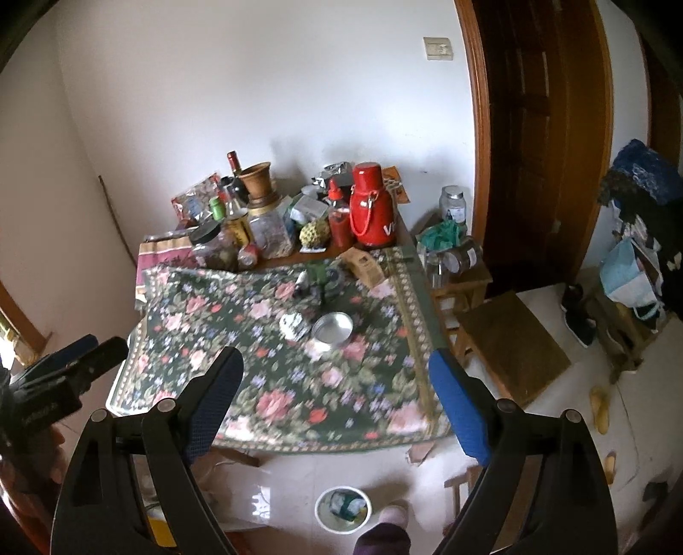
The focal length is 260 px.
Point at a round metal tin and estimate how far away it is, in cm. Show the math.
Pixel: (333, 328)
Endpoints: (324, 344), (342, 312)
Span in the image = sqrt((342 - 324)^2 + (344 - 312)^2) = 37 px
Physical span ≈ 6.6 cm
Depth = focal length * physical span / span in the image = 260 * 6.6 / 37 = 46.4 cm
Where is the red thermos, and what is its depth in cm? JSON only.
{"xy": [369, 211], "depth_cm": 54.3}
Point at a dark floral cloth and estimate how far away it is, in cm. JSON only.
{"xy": [256, 376], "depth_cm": 43.3}
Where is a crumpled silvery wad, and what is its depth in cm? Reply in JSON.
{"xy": [293, 325], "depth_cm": 46.1}
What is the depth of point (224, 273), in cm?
61.4
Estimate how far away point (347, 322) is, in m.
0.462
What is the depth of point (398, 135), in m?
0.757
